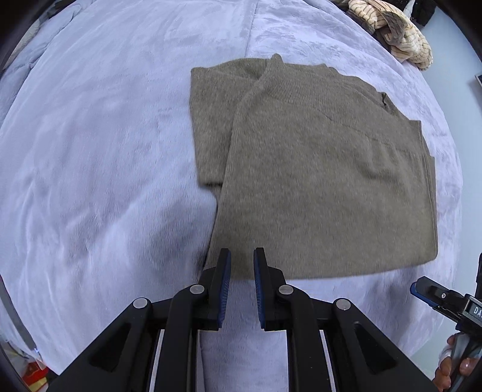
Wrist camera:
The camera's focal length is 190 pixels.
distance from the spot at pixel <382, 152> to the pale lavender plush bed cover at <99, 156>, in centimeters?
35.4cm

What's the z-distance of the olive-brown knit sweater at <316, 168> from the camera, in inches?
7.4in

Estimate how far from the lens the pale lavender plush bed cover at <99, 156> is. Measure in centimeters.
15.6cm

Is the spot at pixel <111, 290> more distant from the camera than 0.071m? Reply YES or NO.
YES

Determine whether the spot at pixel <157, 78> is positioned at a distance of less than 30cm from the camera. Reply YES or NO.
YES

